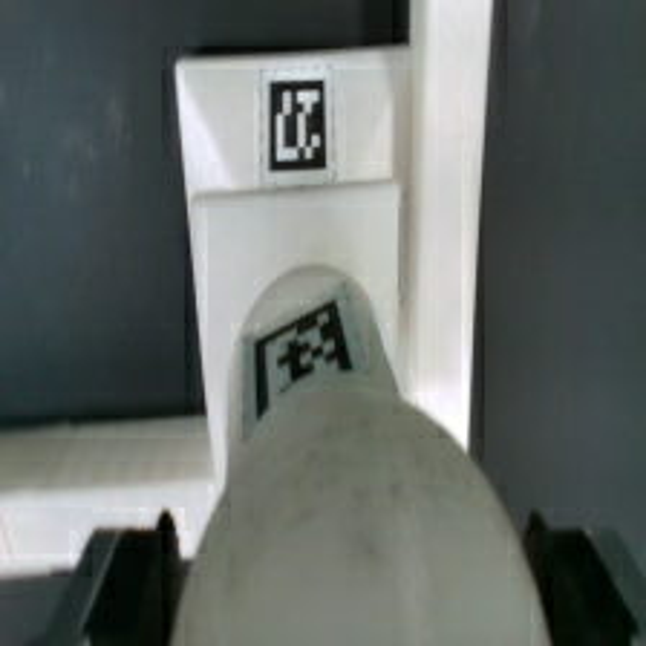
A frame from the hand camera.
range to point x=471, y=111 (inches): 6
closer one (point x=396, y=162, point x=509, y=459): point x=396, y=162
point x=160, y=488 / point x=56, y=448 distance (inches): 2
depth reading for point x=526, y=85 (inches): 7
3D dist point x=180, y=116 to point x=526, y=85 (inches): 5
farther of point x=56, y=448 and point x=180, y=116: point x=56, y=448
